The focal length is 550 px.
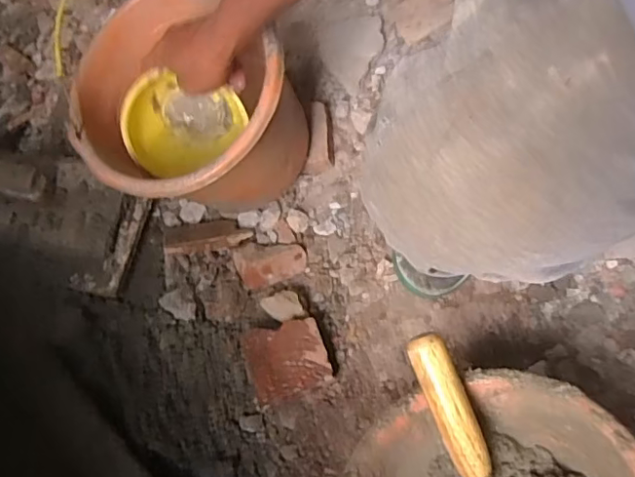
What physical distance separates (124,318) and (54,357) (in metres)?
0.09

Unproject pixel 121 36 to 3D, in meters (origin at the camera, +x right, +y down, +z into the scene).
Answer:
(-0.229, -0.235, 0.648)

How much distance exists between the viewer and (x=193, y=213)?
0.73 m

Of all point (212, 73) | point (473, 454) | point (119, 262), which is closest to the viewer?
point (473, 454)

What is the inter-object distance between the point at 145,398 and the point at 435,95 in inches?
20.00

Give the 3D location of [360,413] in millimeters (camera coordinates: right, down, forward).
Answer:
(49, 195, 615)

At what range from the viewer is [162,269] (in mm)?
718

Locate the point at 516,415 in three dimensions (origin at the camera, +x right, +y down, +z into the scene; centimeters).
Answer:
(17.1, 15.1, 46.8)

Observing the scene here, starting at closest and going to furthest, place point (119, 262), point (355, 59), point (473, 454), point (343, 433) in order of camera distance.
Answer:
point (473, 454) < point (343, 433) < point (119, 262) < point (355, 59)

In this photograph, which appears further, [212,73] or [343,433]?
[343,433]

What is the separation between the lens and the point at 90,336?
66.2cm

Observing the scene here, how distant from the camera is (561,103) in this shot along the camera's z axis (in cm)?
24.5

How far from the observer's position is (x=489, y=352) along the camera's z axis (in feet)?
2.05

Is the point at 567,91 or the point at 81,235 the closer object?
the point at 567,91

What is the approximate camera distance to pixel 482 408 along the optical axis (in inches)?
18.87

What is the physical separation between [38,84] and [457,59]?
746 mm

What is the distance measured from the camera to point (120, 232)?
0.70m

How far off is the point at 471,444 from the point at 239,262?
1.162 ft

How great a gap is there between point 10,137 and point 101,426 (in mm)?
426

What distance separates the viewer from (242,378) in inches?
25.55

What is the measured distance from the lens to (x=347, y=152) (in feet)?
2.43

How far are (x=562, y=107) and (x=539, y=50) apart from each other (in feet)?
0.09

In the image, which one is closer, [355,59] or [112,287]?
[112,287]
